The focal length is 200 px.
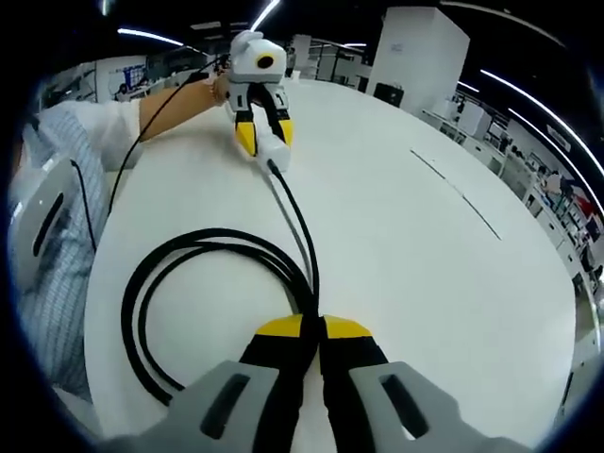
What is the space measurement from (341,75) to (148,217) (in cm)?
646.1

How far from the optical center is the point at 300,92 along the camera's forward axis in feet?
2.443

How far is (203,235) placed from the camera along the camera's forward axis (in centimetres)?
14.8

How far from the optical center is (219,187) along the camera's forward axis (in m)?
0.204

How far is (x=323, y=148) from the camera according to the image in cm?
31.0

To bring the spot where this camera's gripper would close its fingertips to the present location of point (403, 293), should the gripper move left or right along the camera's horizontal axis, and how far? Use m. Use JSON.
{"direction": "right", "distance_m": 0.065}

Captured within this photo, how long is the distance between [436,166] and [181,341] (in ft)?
1.674

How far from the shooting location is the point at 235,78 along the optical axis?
204mm

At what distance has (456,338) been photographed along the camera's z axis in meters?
0.121

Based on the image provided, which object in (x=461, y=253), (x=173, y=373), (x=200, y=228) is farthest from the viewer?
(x=461, y=253)

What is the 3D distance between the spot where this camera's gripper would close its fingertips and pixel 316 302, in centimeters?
1.1

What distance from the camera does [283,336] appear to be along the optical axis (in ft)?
0.271

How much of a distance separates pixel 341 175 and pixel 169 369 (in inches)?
10.85

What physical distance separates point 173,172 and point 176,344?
0.726 ft

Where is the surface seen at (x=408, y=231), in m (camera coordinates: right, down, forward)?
(0.105, 0.001, 0.203)

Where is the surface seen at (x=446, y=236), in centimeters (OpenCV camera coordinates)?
(16.9, 0.7, 21.0)

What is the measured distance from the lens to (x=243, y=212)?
18.3cm

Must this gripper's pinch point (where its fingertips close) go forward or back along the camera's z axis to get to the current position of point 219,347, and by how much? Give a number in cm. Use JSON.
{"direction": "back", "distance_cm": 2.8}

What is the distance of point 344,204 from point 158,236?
7.73 inches

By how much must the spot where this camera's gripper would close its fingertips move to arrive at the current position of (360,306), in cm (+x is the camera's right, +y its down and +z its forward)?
(2.4, 0.1, 1.0)

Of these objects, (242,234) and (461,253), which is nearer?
(242,234)

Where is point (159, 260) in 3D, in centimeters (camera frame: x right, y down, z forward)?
(-12.7, 2.4, 12.8)

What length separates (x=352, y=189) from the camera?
0.786 ft

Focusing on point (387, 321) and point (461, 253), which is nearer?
point (387, 321)

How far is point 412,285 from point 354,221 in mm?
86

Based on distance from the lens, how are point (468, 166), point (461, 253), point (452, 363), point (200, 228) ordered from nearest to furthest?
point (452, 363)
point (200, 228)
point (461, 253)
point (468, 166)

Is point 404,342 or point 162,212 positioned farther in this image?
point 162,212
